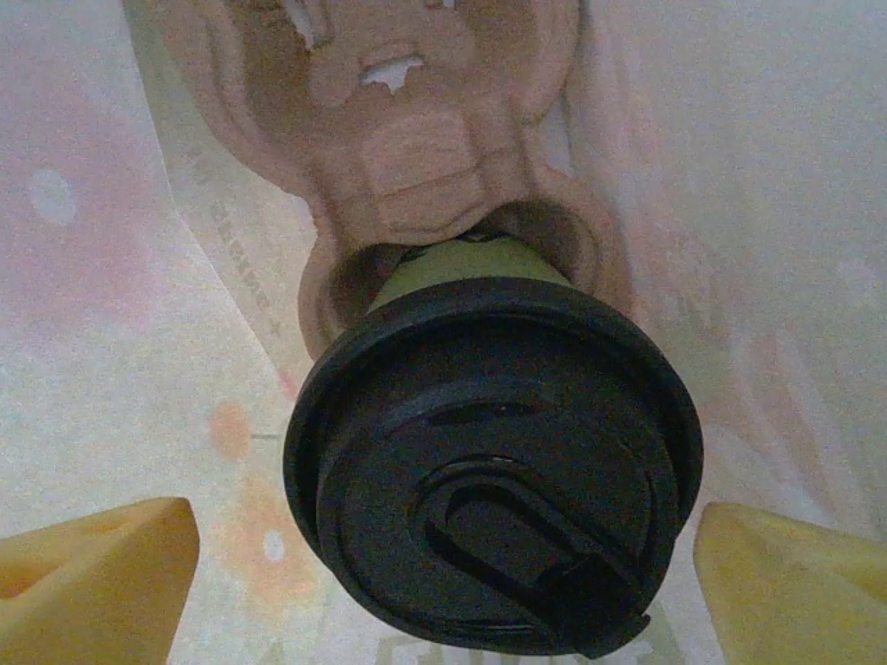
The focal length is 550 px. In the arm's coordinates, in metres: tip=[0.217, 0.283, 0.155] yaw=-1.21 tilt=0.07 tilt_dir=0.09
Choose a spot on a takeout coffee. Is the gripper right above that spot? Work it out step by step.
Takeout coffee: at (494, 466)
Where the gripper would land: (447, 502)
Offset right in the image ~ 0.008 m
Offset up in the image ~ 0.009 m
Image right, in the arm's axes = (cos(yaw), sin(yaw)) = (cos(-1.21), sin(-1.21)) = (0.353, -0.936)
Image up, in the arm's axes = (-sin(yaw), cos(yaw)) = (0.936, 0.353)
Move = offset right * image right + offset up * image up = 0.008 * (0.353, -0.936) + 0.009 * (0.936, 0.353) = (0.011, -0.004) m
Goal = tip + move = (0.217, 0.283) + (0.011, -0.004) = (0.228, 0.279) m
Distance to move = sqrt(0.011**2 + (-0.004)**2) = 0.012 m
Lined up (within 0.02 m)? 0.012 < 0.02, so yes
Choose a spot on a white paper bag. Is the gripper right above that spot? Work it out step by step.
White paper bag: at (97, 317)
Where the gripper would land: (447, 502)
Offset right in the image ~ -0.146 m
Offset up in the image ~ -0.016 m (measured in the arm's xy plane; from this camera angle, the point appears above the landing spot)
Image right, in the arm's axes = (cos(yaw), sin(yaw)) = (cos(-1.21), sin(-1.21)) = (0.353, -0.936)
Image up, in the arm's axes = (-sin(yaw), cos(yaw)) = (0.936, 0.353)
Move = offset right * image right + offset up * image up = -0.146 * (0.353, -0.936) + (-0.016) * (0.936, 0.353) = (-0.067, 0.131) m
Goal = tip + move = (0.217, 0.283) + (-0.067, 0.131) = (0.150, 0.414) m
Distance to move = sqrt((-0.067)**2 + 0.131**2) = 0.147 m
Lined up (within 0.02 m)? 0.147 >= 0.02, so no
